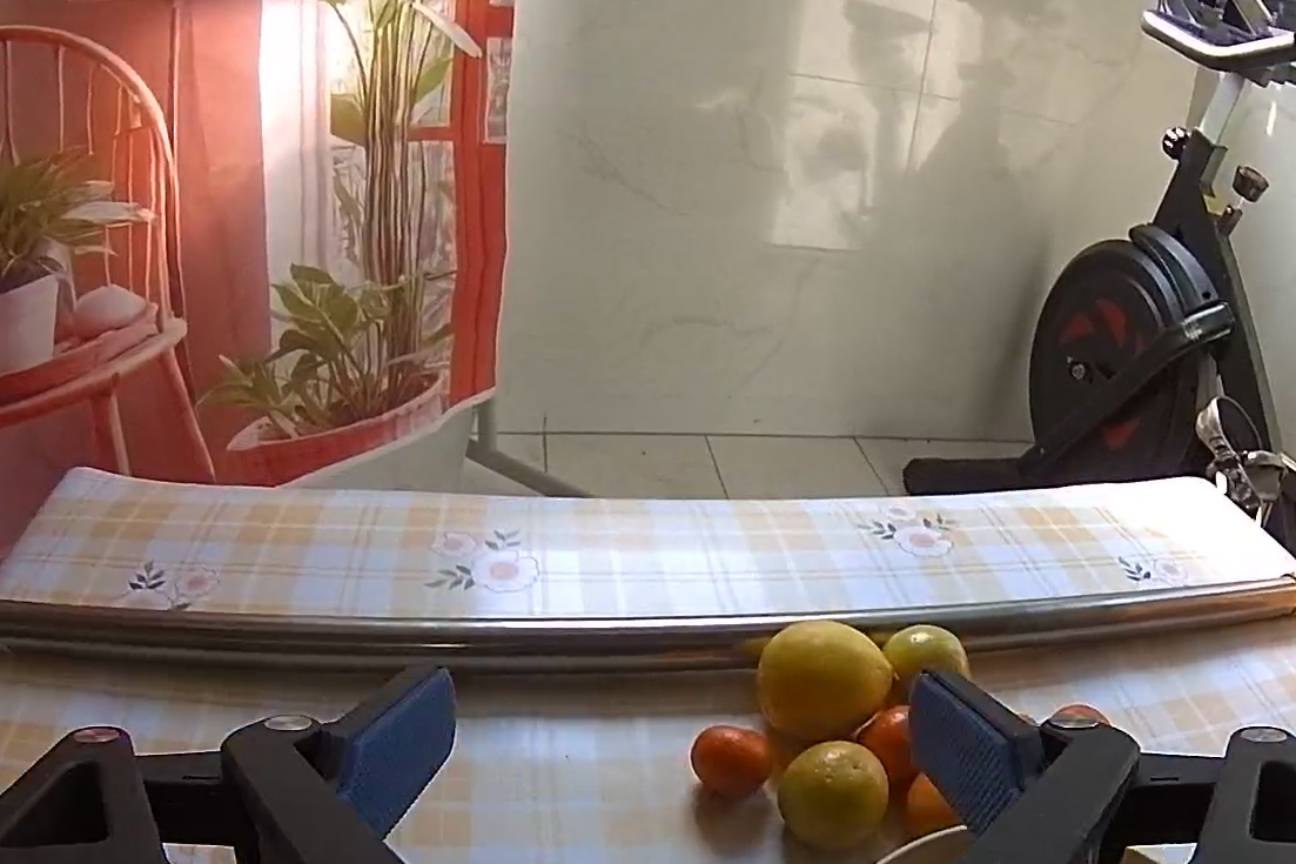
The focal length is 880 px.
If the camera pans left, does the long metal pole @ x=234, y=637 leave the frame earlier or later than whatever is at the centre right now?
later
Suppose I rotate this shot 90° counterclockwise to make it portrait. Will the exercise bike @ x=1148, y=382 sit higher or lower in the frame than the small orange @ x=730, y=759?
higher
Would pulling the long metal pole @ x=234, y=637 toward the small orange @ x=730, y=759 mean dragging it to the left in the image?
no
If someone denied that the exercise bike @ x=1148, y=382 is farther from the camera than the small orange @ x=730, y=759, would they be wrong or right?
wrong
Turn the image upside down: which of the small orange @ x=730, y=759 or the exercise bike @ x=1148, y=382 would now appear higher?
the small orange
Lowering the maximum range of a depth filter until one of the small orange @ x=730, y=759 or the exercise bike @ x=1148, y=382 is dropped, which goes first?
the exercise bike
